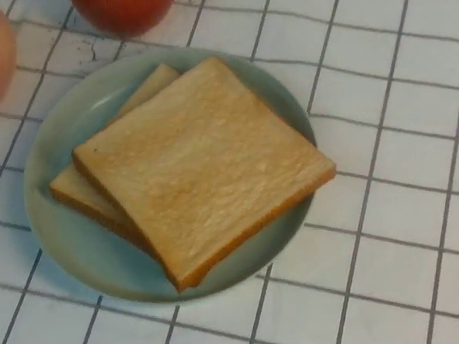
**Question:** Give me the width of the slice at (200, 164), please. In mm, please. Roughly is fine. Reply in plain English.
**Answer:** About 111 millimeters across.

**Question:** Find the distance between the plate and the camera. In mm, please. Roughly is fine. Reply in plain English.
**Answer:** Depth: 435 millimeters.

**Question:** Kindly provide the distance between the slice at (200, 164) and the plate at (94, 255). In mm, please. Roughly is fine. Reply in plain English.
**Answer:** About 87 millimeters apart.

